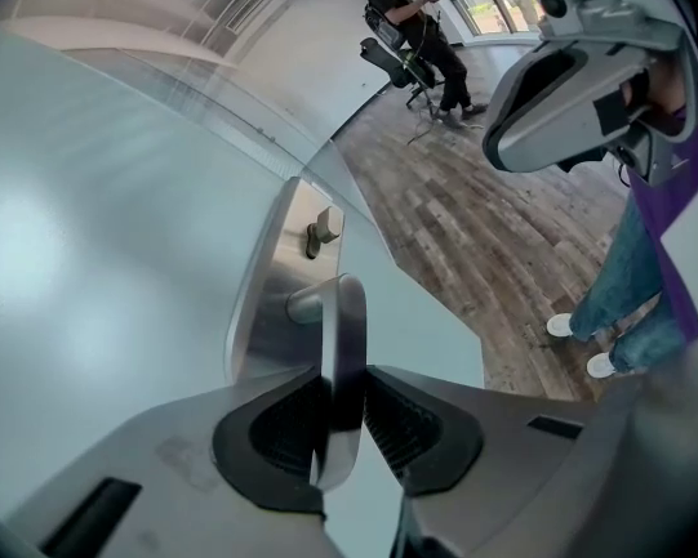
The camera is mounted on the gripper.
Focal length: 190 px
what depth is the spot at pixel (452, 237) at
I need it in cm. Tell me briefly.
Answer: Roughly 114.3 centimetres.
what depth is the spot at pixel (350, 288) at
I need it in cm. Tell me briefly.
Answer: Somewhere near 11.1 centimetres.
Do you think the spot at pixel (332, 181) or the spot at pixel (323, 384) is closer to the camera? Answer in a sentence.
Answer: I'd say the spot at pixel (323, 384).
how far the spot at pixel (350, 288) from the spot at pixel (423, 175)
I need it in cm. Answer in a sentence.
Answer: It's about 177.1 centimetres.
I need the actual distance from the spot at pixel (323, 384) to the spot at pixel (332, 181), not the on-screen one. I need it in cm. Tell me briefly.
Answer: Roughly 158.5 centimetres in a straight line.
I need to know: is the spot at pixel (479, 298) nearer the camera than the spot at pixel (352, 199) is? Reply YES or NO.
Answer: YES
